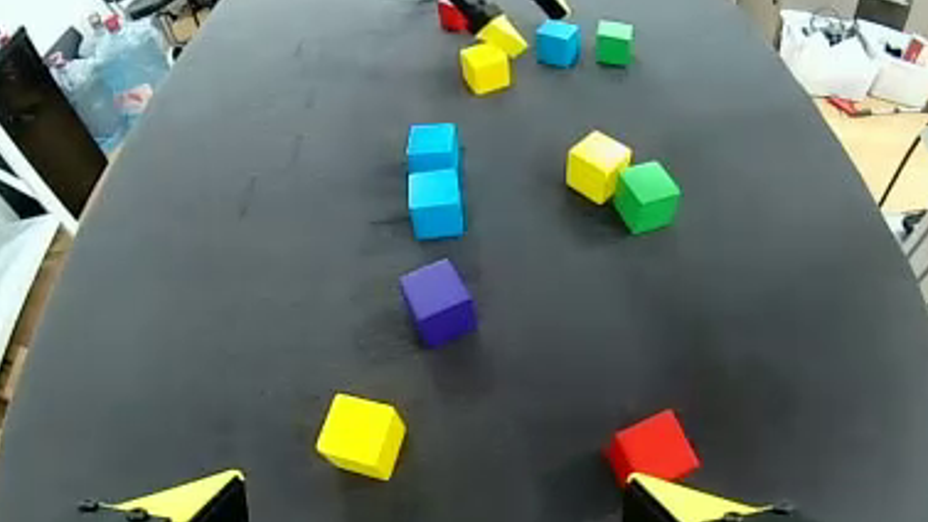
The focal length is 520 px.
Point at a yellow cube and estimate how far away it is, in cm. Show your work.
Position in the image: (363, 434)
Opposite edges: (350, 471), (372, 403)
Apparent span = √((372 - 350)² + (471 - 403)²) = 71 px
True span ≈ 3.3 cm
Depth = focal length · true span / apparent span = 520 · 3.3 / 71 = 24.2 cm
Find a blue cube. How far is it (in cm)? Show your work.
Position in the image: (434, 188)
Opposite edges: (432, 170), (439, 236)
Apparent span = √((439 - 432)² + (236 - 170)²) = 66 px
True span ≈ 4.1 cm
Depth = focal length · true span / apparent span = 520 · 4.1 / 66 = 32.3 cm
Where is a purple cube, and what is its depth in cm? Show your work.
Position in the image: (439, 299)
Opposite edges: (426, 268), (454, 339)
Apparent span = √((454 - 426)² + (339 - 268)²) = 76 px
True span ≈ 4.1 cm
Depth = focal length · true span / apparent span = 520 · 4.1 / 76 = 28.1 cm
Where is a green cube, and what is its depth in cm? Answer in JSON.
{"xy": [646, 200], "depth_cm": 28.4}
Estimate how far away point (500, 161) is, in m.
0.358
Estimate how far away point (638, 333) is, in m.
0.270
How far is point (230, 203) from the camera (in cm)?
37.4
